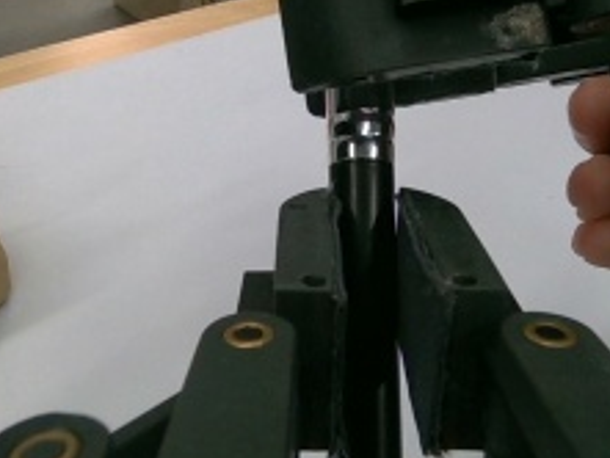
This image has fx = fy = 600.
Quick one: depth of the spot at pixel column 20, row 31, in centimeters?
Approximately 187.5 centimeters.
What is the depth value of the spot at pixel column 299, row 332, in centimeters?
Approximately 7.6 centimeters.
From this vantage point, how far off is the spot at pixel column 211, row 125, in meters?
Approximately 0.385 meters.
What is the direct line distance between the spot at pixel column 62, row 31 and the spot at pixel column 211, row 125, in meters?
Approximately 1.756 meters.
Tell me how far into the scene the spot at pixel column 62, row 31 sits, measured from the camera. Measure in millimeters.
Approximately 1886 millimeters.
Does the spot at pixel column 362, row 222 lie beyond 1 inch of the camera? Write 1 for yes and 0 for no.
1
